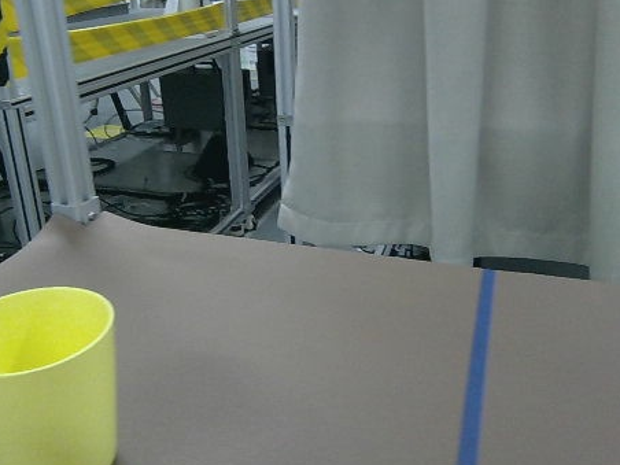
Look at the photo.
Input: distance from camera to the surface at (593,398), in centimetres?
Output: About 38.5 cm.
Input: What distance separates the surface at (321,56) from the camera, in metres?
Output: About 1.096 m from the camera.
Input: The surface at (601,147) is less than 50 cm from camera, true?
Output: Nope.
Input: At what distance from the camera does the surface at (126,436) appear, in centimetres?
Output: Around 36.4 cm.
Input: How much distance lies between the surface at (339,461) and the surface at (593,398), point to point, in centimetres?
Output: Estimated: 15.9 cm.
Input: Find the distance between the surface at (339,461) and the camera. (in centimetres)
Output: It's 34.3 cm away.
